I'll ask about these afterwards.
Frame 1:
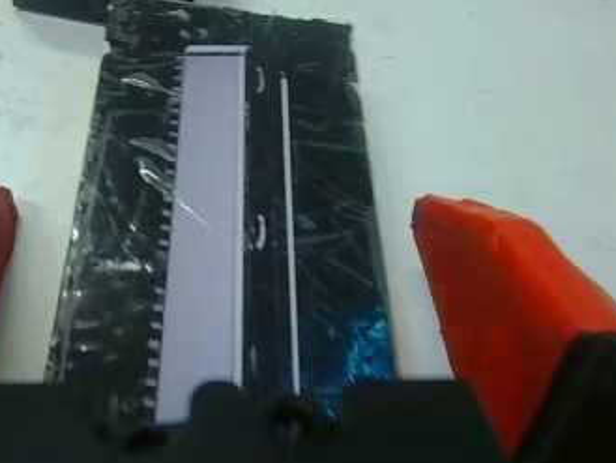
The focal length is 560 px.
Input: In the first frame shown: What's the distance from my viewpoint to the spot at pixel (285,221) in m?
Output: 0.102
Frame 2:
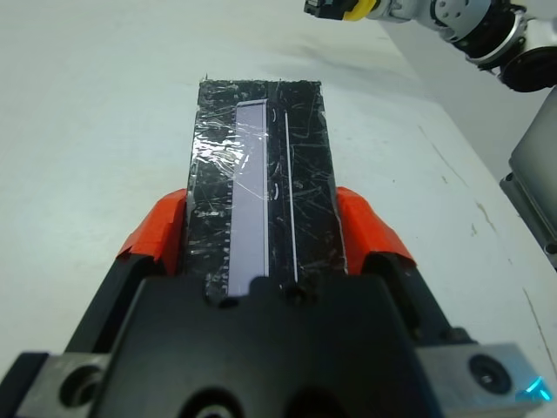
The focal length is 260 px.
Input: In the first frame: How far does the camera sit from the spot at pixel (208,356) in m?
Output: 0.086
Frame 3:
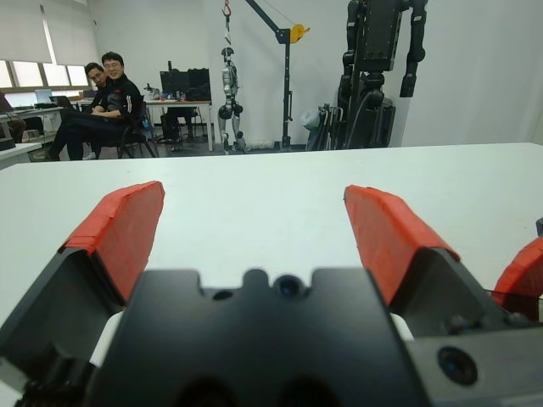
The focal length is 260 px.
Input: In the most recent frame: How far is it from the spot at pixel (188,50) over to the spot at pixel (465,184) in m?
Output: 4.698
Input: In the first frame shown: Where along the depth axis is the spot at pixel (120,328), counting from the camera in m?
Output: 0.085
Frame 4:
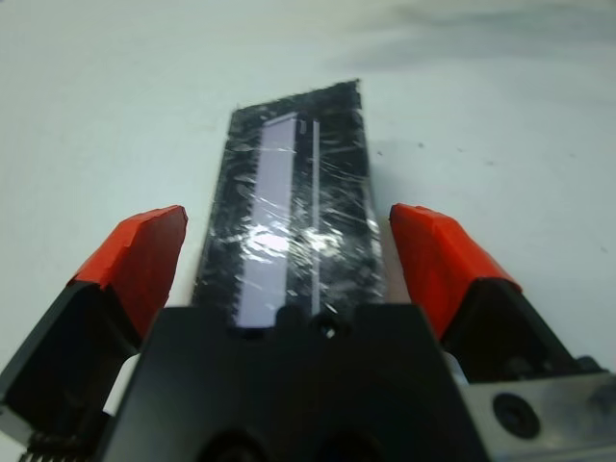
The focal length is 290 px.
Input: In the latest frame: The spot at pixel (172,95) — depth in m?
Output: 0.197
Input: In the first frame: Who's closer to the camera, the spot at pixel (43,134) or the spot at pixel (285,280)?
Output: spot at pixel (285,280)
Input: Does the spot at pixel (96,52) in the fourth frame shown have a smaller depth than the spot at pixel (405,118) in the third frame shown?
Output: yes
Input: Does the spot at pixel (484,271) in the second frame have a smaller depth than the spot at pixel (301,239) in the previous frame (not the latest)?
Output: yes
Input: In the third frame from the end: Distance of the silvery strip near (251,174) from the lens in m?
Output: 0.116
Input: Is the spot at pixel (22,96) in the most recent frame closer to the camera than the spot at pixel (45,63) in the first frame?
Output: no
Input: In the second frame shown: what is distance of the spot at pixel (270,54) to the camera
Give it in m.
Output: 0.301
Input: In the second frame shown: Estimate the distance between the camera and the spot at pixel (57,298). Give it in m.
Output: 0.112
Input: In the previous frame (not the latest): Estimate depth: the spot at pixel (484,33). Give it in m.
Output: 2.241
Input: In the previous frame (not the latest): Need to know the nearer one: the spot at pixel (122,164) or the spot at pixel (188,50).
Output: spot at pixel (122,164)
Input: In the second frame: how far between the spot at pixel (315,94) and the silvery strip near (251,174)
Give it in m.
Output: 0.060
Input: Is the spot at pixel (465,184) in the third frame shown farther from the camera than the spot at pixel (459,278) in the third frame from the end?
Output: yes
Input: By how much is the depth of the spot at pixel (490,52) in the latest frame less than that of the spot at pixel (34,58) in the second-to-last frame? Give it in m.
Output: 3.613
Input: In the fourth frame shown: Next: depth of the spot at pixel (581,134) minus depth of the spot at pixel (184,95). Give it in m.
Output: -0.063
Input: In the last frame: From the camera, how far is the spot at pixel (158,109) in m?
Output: 0.190
